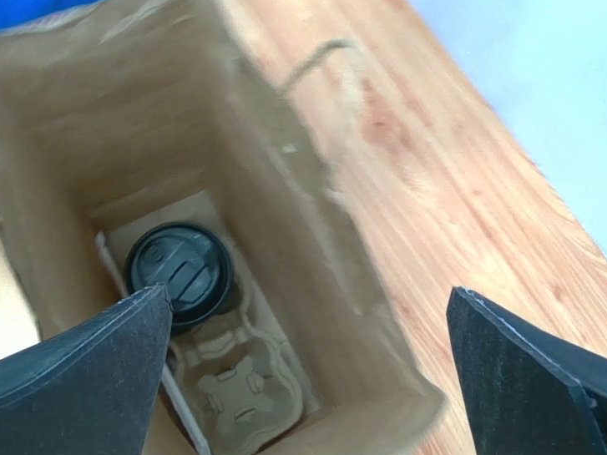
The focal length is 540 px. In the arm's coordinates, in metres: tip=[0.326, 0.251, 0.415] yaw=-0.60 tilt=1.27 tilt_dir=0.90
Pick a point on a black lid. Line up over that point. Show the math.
Black lid: at (179, 256)
Where the gripper would land: (222, 406)
Offset right in the picture ≈ -0.047 m
Offset up in the picture ≈ 0.108 m
Picture right, in the arm's axes = (cos(yaw), sin(yaw)) = (cos(-0.60), sin(-0.60)) = (0.825, -0.565)
Picture up, in the arm's axes = (-sin(yaw), cos(yaw)) = (0.565, 0.825)
Move = offset right * picture right + offset up * picture up = -0.047 * (0.825, -0.565) + 0.108 * (0.565, 0.825) = (0.022, 0.116) m
New position = tip + move = (0.326, 0.251) + (0.022, 0.116) = (0.348, 0.367) m
Distance to move = sqrt(0.022^2 + 0.116^2) = 0.118 m
Lined up to begin with (within 0.02 m)? 0.118 >= 0.02, so no
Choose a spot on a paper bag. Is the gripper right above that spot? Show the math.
Paper bag: at (127, 112)
Where the gripper would land: (222, 406)
Offset right in the picture ≈ -0.087 m
Offset up in the picture ≈ 0.179 m
Picture right, in the arm's axes = (cos(yaw), sin(yaw)) = (cos(-0.60), sin(-0.60)) = (0.825, -0.565)
Picture up, in the arm's axes = (-sin(yaw), cos(yaw)) = (0.565, 0.825)
Move = offset right * picture right + offset up * picture up = -0.087 * (0.825, -0.565) + 0.179 * (0.565, 0.825) = (0.029, 0.197) m
New position = tip + move = (0.326, 0.251) + (0.029, 0.197) = (0.355, 0.448) m
Distance to move = sqrt(0.029^2 + 0.197^2) = 0.199 m
Lined up (within 0.02 m)? 0.199 >= 0.02, so no
